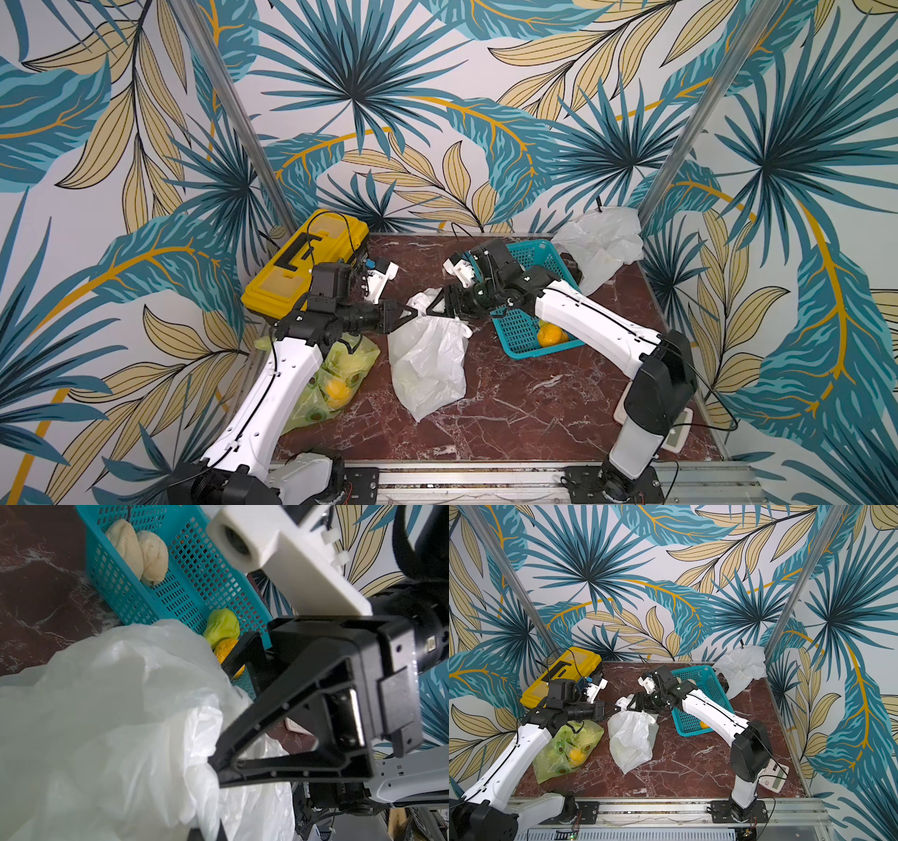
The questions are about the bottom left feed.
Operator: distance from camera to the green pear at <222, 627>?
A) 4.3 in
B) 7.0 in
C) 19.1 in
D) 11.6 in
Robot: C)
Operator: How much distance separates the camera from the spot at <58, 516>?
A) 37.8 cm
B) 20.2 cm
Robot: A)
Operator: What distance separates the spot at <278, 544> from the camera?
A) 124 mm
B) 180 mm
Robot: A)
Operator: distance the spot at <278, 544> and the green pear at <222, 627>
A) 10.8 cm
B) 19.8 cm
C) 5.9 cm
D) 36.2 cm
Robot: D)
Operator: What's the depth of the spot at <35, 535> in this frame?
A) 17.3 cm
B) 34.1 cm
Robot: B)
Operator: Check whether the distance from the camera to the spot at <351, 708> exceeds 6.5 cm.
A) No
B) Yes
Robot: B)
